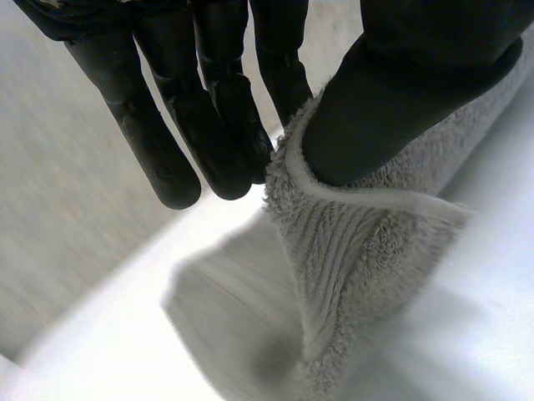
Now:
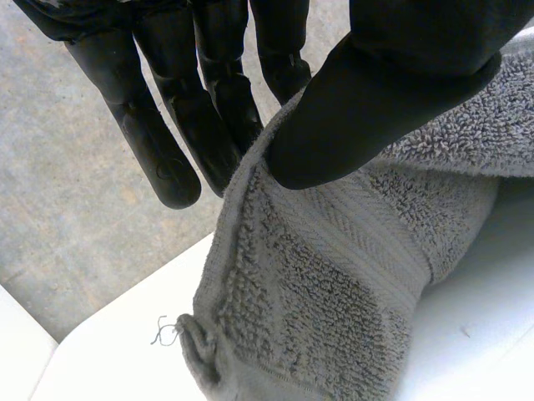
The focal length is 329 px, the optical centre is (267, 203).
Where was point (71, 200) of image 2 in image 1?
[1, 220]
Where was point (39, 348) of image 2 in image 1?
out of view
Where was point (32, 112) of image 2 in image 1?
out of view
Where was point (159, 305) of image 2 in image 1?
[101, 313]
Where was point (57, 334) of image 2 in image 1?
[9, 352]
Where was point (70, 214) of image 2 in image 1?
[3, 234]
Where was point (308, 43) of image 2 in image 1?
hidden
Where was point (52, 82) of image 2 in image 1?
out of view
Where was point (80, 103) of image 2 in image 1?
out of view
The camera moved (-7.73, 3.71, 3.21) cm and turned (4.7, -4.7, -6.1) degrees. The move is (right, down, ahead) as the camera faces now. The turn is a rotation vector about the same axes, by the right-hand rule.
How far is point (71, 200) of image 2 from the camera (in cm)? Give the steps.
Match in image 1: (1, 220)
Lens distortion: small
Corrected for the turn = (1, 220) rotated by (-4.7, 4.7, 6.1) degrees = (40, 220)
Disparity in x = 40 - 71 = -31 px
Pixels from centre = 40 - 267 = -227 px
Depth = (focal length × move right - pixels from centre × move ahead) / disparity = (329 × (-7.73) - (-227) × 3.21) / (-31) = (-2543.17 - (-728.67)) / (-31) = -1814.5 / (-31) = 58.5 cm
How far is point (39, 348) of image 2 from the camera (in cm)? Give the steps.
Match in image 1: out of view, so can't triangulate
Estimated depth ≈ 53.0 cm
